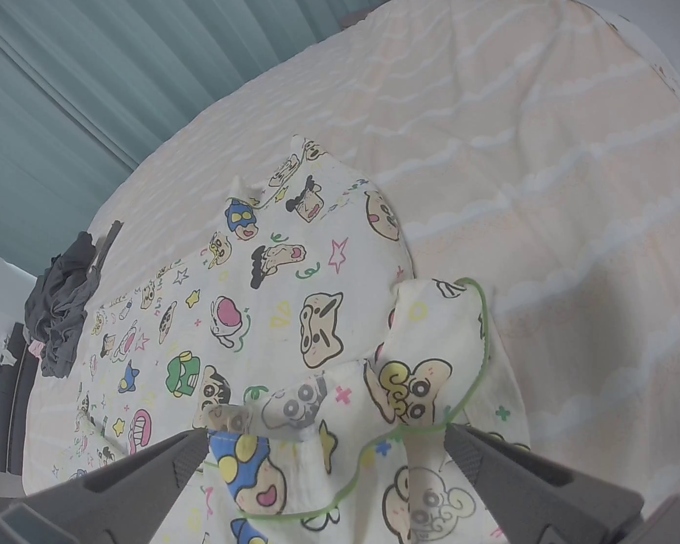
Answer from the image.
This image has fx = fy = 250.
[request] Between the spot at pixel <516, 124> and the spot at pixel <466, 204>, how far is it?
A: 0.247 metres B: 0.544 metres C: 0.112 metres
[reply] C: 0.112 metres
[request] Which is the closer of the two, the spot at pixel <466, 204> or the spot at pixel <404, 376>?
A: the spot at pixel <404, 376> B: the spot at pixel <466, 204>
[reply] A: the spot at pixel <404, 376>
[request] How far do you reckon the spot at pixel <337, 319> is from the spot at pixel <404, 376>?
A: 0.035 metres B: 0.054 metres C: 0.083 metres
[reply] B: 0.054 metres
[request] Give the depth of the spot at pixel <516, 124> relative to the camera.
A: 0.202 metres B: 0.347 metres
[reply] A: 0.202 metres
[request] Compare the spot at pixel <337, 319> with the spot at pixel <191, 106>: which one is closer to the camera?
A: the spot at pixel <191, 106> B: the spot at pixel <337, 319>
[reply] B: the spot at pixel <337, 319>
